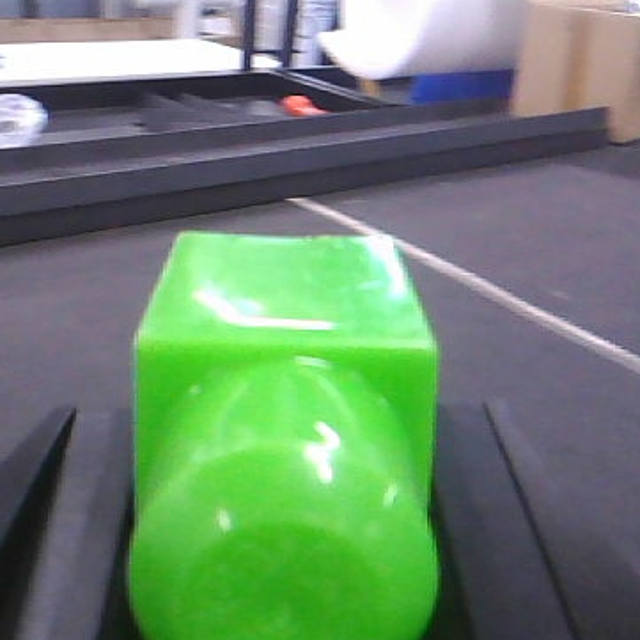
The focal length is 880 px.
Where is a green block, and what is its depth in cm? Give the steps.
Position in the image: (284, 341)
Opposite edges: (135, 454), (433, 454)
Span in pixels = 433 − 135 = 298 px
Actual span ≈ 3.4 cm
Distance from the camera = focal length × actual span / span in pixels = 880 × 3.4 / 298 = 10.0 cm
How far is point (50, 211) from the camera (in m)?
1.064
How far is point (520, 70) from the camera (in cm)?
175.8
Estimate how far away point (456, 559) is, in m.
0.092
